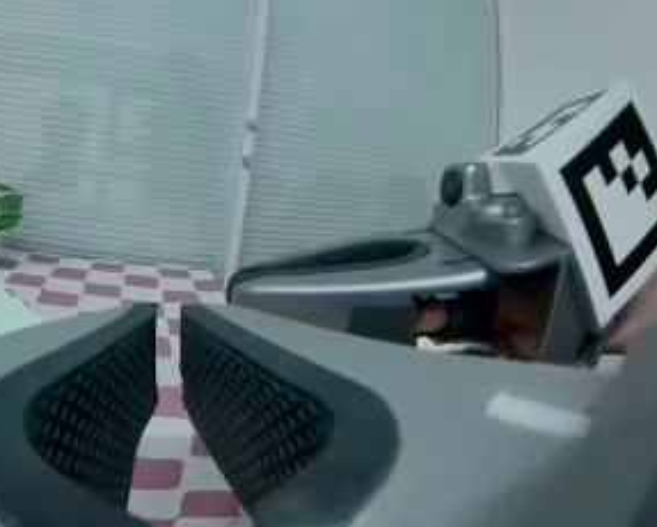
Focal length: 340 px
**what depth is the spot at pixel x=298, y=131 at
[inches] A rough figure will do. Say it as you would aloud.**
thirty-nine inches

**Quick one: the spot at pixel x=378, y=333 nearer the lens than the spot at pixel x=303, y=49? Reply YES or NO.**
YES

**So how far away from us is the spot at pixel x=99, y=56 in this picture (inches)? A rough figure will do. Say it as you would aloud.**
twenty-five inches

